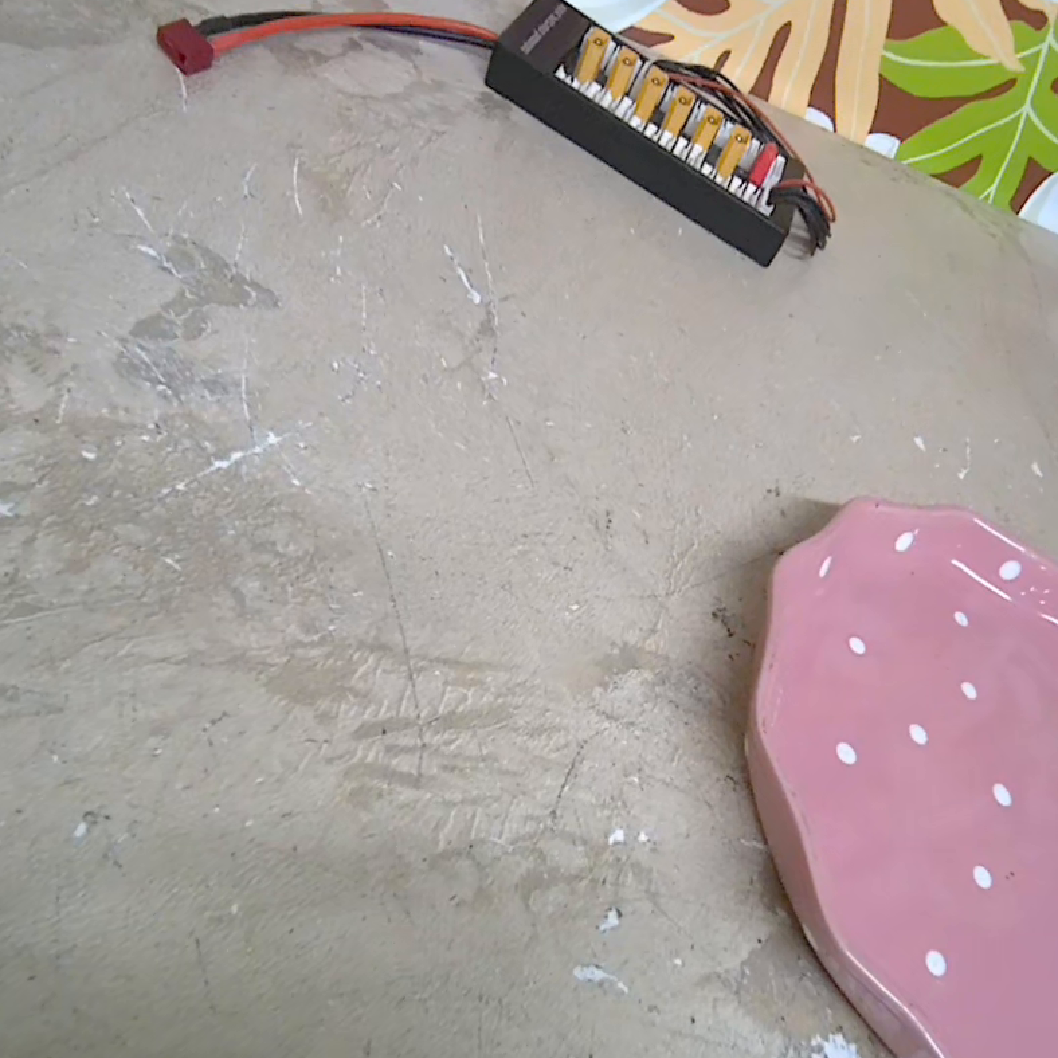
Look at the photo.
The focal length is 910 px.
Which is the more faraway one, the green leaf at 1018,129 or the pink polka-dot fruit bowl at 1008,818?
The green leaf.
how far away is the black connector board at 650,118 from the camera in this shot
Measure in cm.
The black connector board at 650,118 sits about 38.9 cm away.
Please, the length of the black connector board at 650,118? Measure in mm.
Around 135 mm, longest side.
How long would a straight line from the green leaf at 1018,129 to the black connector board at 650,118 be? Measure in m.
Straight line: 0.309 m.
